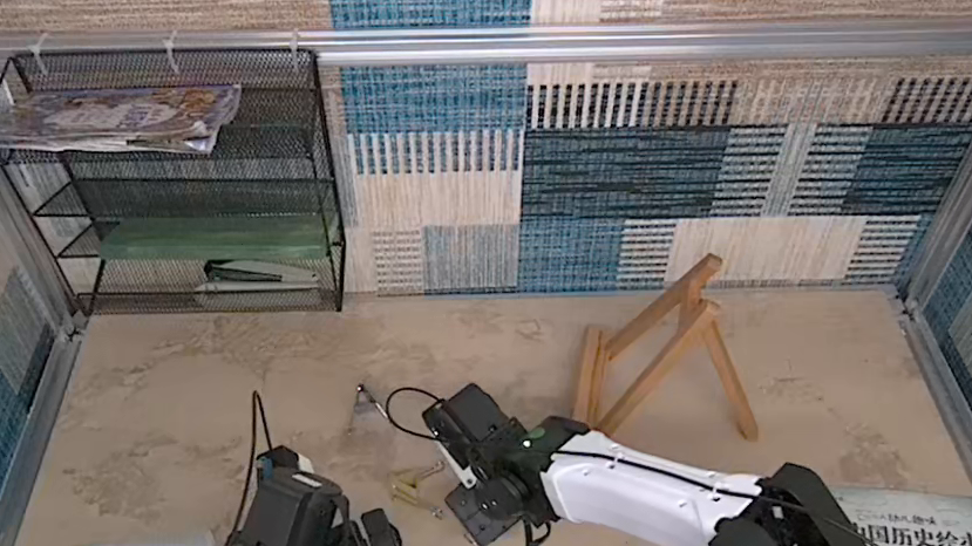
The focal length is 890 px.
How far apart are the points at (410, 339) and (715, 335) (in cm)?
41.7
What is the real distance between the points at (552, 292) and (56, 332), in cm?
70.5
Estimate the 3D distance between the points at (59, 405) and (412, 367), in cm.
44.8
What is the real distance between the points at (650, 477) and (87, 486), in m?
0.700
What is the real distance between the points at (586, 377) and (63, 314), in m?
0.724
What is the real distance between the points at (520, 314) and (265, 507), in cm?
63.9
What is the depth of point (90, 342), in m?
1.195
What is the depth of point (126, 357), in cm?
117.3
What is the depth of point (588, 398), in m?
1.053
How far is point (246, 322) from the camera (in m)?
1.202
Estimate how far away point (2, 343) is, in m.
1.114
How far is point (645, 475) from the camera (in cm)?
65.0
